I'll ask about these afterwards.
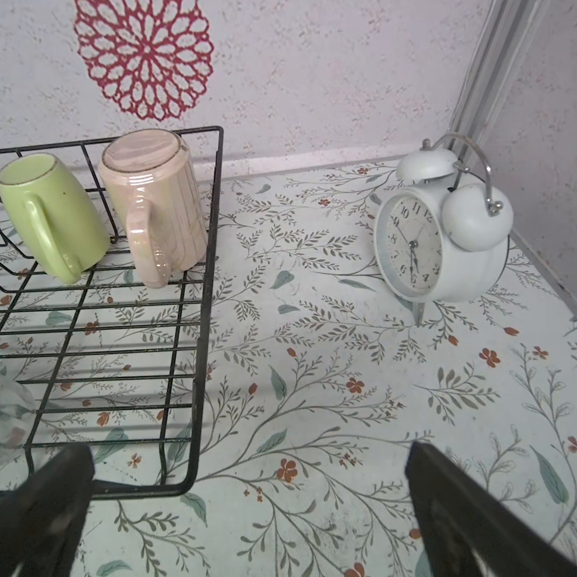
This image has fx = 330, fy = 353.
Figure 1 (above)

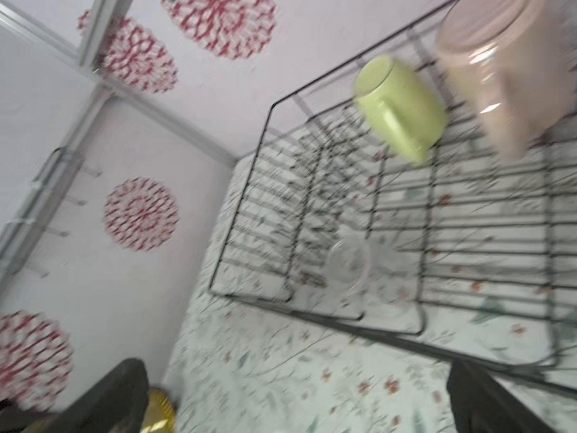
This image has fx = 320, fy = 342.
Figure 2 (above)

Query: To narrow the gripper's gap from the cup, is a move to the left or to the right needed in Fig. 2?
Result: Right
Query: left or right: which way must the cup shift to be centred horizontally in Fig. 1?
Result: Right
